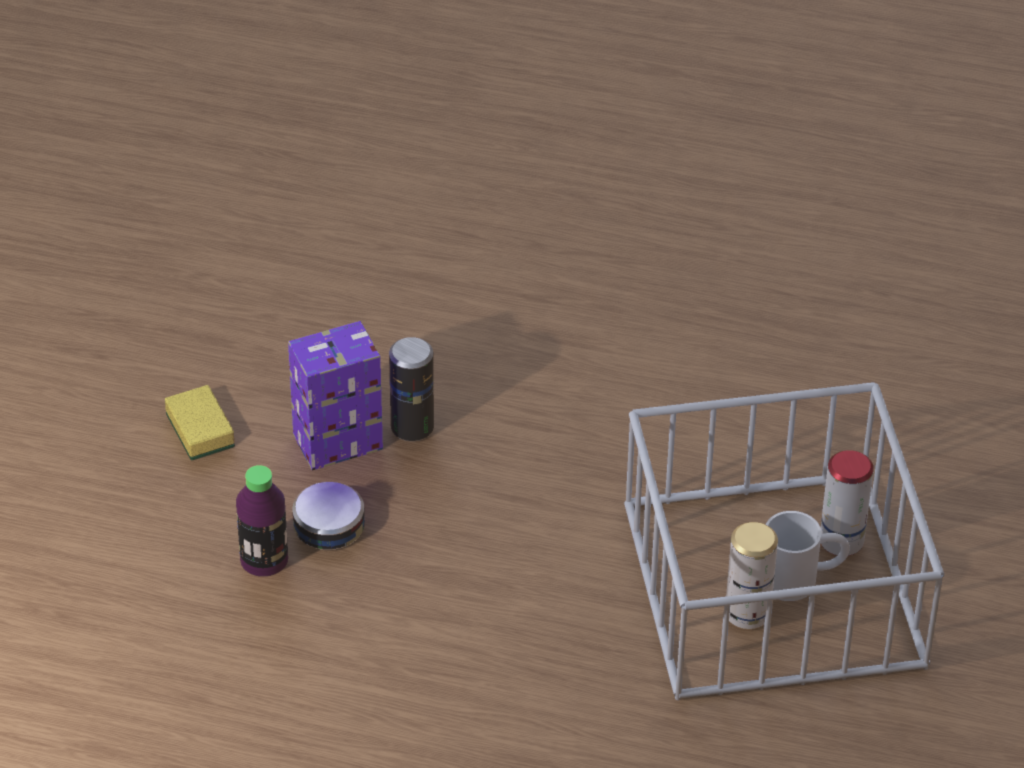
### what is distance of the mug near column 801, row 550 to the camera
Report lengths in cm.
370

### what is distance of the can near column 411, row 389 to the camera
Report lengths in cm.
386

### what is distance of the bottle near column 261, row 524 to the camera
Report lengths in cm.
371

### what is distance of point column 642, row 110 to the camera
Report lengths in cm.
438

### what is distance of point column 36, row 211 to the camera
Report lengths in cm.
422

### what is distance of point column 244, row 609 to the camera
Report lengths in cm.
374

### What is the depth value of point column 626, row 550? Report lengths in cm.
381

